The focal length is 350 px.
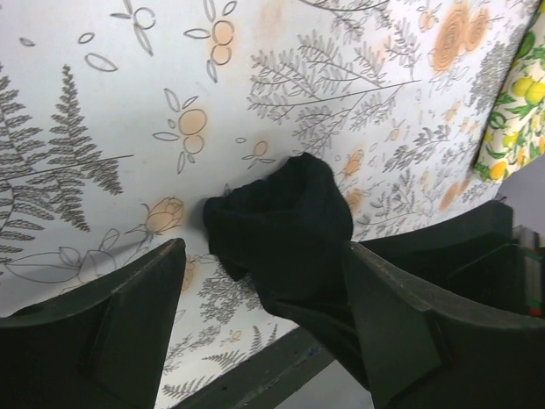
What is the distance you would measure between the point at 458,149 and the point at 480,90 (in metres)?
0.061

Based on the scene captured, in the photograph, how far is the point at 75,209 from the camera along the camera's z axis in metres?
0.126

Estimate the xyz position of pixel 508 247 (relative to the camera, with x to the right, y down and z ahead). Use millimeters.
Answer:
(104, 19, 152)

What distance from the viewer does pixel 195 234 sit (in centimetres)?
17.3

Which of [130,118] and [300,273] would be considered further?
[300,273]

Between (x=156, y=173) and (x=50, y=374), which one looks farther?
(x=156, y=173)

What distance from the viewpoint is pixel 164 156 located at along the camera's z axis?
141 millimetres

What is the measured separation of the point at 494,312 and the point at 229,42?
0.415 feet

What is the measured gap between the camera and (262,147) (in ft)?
0.577

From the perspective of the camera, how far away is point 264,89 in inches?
6.29

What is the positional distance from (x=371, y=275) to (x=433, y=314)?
40 mm

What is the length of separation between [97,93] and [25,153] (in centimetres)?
3.0

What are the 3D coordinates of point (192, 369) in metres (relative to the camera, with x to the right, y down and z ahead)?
(-0.053, 0.109, 0.226)

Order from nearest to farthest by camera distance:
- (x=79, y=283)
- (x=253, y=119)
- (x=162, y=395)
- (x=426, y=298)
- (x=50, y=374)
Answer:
(x=50, y=374) → (x=426, y=298) → (x=79, y=283) → (x=253, y=119) → (x=162, y=395)

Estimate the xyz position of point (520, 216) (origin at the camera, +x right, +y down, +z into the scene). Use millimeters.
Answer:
(449, 21, 623)

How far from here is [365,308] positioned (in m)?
0.120

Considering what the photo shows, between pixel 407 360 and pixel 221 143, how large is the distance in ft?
0.374

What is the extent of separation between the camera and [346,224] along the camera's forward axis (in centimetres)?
17.7

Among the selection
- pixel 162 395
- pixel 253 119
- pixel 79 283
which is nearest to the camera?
pixel 79 283

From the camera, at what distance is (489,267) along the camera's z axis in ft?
0.515

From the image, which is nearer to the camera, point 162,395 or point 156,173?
point 156,173

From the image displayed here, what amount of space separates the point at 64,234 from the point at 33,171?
1.10 inches

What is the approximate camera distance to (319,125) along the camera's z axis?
19.7 centimetres
